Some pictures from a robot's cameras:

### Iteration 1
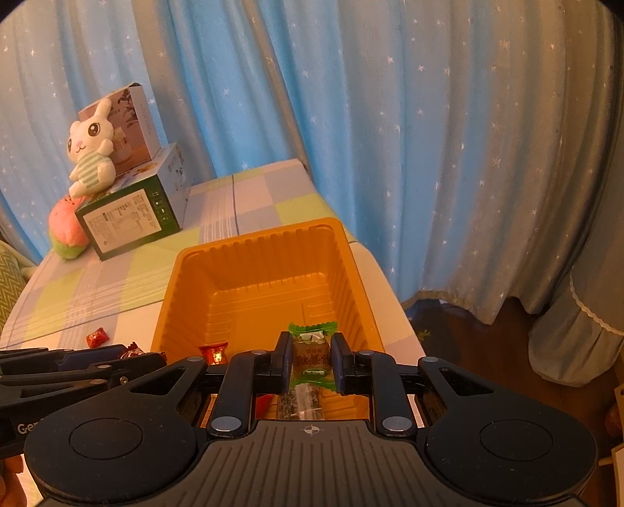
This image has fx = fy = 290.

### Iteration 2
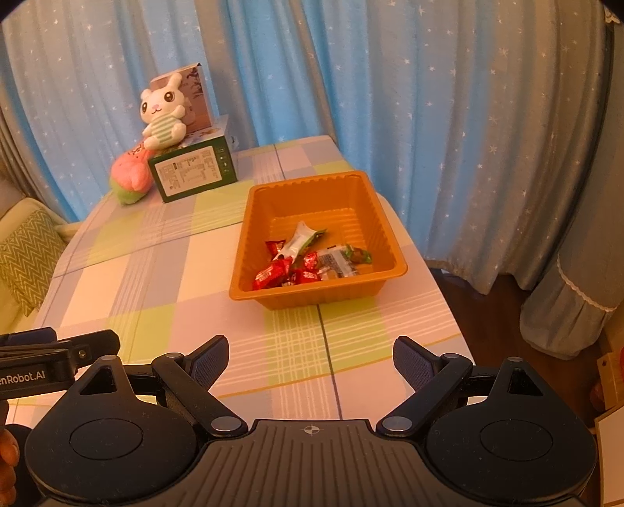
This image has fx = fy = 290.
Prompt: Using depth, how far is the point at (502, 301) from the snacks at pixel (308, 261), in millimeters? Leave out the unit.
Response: 1222

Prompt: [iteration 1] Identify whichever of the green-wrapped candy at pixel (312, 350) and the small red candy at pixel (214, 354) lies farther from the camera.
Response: small red candy

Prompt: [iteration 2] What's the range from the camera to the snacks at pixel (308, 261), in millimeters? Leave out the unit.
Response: 404

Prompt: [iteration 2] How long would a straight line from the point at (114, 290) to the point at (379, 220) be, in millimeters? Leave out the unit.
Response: 490

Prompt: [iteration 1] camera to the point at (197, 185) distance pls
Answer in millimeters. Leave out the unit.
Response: 676

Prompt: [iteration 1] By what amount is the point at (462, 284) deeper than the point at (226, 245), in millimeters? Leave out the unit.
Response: 722

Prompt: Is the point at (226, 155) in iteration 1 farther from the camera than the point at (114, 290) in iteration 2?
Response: yes

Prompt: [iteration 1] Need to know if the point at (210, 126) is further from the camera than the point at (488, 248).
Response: no

